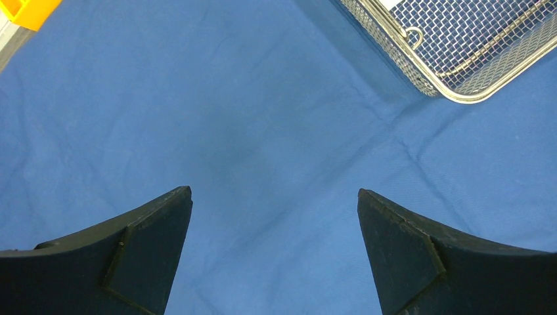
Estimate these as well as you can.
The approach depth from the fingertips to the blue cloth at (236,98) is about 170 mm.
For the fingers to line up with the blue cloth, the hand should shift 43 mm to the left.
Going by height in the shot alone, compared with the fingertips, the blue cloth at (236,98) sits higher.
